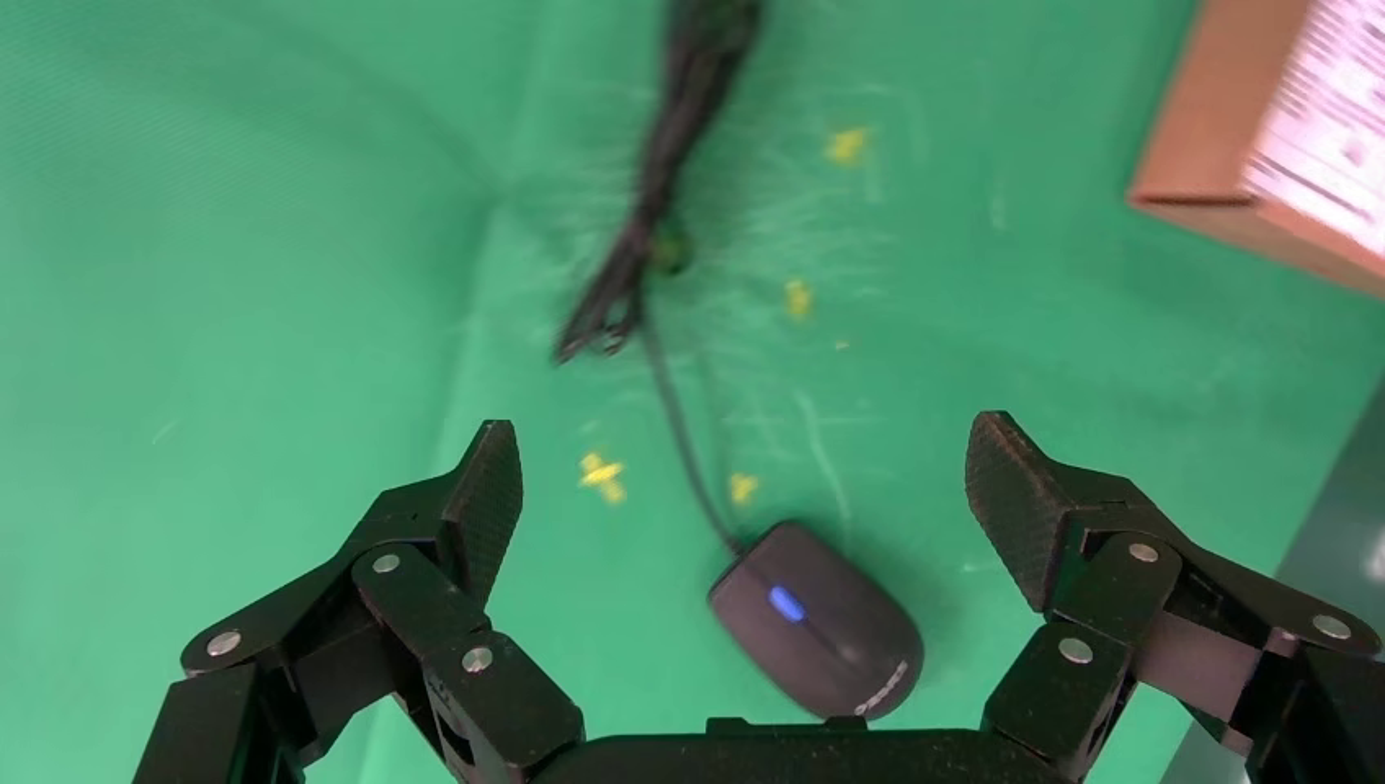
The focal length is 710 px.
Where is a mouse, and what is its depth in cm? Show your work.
Position in the image: (819, 621)
Endpoints: (770, 678), (871, 578)
Span in the image = sqrt((871 - 770)^2 + (678 - 578)^2) = 142 px
Physical span ≈ 5.9 cm
Distance from the camera = focal length * physical span / span in the image = 710 * 5.9 / 142 = 29.5 cm
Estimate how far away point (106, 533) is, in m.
0.231
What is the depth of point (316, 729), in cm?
9.4
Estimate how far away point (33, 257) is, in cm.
20.5
